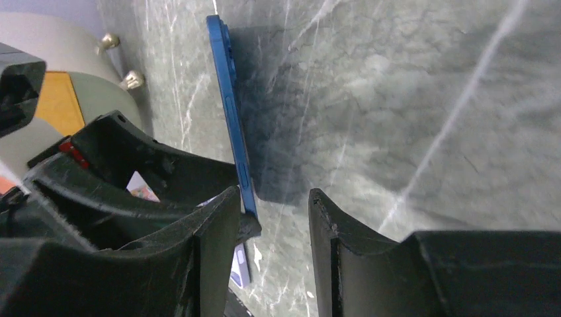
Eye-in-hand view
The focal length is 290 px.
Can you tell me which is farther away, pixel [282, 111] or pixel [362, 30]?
pixel [282, 111]
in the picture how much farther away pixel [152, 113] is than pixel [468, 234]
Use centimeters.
43.5 cm
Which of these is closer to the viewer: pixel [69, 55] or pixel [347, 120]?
pixel [347, 120]
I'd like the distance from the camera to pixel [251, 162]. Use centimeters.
25.0 cm
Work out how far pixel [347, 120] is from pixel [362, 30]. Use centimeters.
4.4 cm
